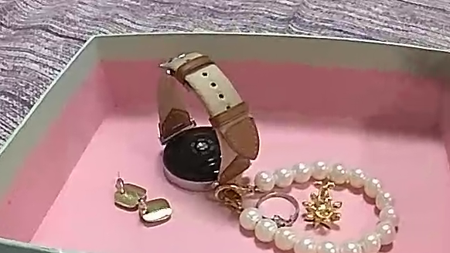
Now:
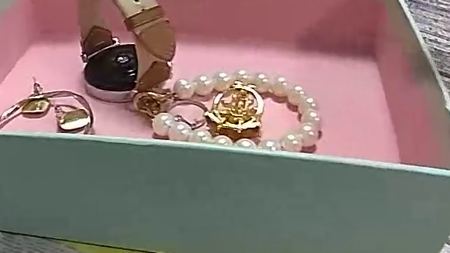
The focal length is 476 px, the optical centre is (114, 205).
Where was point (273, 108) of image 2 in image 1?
[350, 201]
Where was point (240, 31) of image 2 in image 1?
[314, 111]
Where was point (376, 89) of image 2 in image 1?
[445, 177]
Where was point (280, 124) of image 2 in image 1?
[358, 219]
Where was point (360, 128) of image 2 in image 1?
[430, 222]
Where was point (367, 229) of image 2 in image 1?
out of view
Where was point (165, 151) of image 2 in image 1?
out of view
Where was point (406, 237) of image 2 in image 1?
out of view
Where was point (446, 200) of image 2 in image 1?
out of view
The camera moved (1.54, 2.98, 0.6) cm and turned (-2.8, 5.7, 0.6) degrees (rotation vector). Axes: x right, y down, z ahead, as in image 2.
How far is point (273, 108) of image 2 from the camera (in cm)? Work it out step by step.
Match in image 1: (350, 201)
Lens distortion: too large to triangulate
Depth by eye: about 19.9 cm
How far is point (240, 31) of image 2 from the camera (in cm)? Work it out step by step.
Match in image 1: (314, 111)
Lens distortion: too large to triangulate
Depth by eye: about 23.4 cm
